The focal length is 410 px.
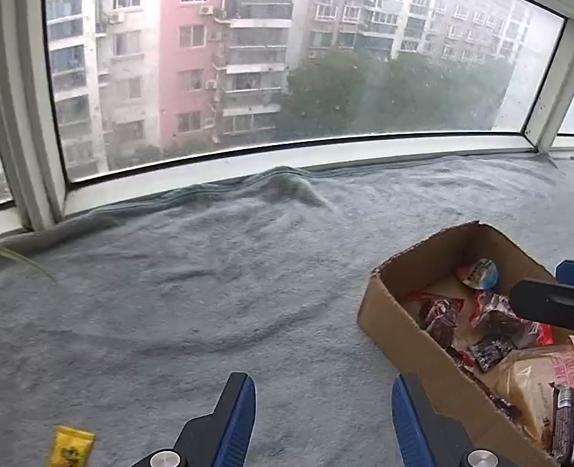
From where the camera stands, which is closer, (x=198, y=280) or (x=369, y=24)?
(x=198, y=280)

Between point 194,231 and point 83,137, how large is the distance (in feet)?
0.563

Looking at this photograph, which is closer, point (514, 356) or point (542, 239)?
point (514, 356)

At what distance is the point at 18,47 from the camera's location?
0.914ft

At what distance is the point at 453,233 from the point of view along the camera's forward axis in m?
0.372

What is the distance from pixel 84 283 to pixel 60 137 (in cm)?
17.0

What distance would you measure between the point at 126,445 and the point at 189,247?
0.689ft

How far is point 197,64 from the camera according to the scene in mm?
425

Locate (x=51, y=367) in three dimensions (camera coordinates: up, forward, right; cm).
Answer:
(-10.3, 28.1, -19.8)

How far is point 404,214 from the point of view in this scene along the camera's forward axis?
0.491 metres

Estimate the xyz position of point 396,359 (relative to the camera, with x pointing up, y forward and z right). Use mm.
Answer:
(-102, 310, 89)

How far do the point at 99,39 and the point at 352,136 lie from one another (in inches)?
14.84

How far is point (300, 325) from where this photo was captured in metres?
0.343

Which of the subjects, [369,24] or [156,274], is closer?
[156,274]

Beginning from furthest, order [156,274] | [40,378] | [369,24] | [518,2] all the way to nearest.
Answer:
1. [518,2]
2. [369,24]
3. [156,274]
4. [40,378]

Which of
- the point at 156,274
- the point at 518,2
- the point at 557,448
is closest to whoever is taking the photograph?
the point at 557,448

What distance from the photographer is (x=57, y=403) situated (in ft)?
0.848

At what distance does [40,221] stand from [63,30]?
7.86 inches

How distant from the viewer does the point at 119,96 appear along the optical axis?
1.327 feet

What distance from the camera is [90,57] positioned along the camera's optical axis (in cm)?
36.1

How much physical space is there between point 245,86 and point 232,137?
0.225 feet

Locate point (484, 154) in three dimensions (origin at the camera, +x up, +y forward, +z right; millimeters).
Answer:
(154, 674, 358)

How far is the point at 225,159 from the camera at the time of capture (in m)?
0.507
